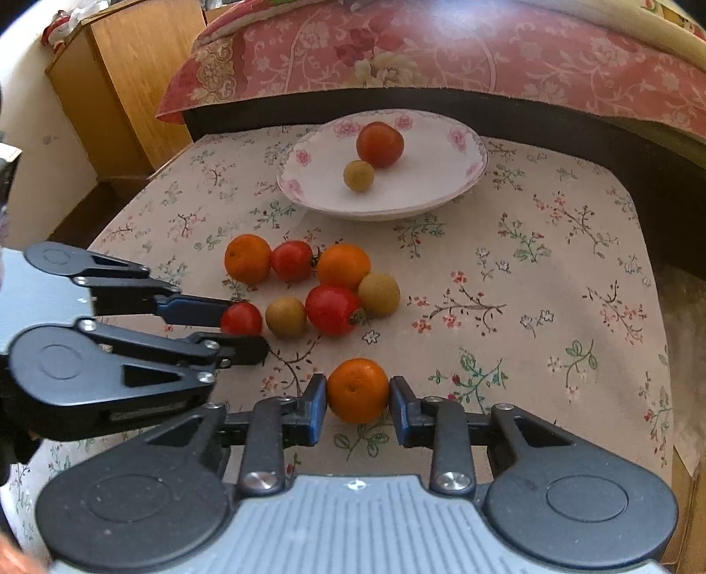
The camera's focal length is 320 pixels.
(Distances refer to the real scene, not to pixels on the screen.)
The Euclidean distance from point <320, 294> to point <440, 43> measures 29.0 cm.
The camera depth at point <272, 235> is 26.7 cm.
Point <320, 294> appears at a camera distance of 19.2 cm.
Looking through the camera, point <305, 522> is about 4.7 cm away.
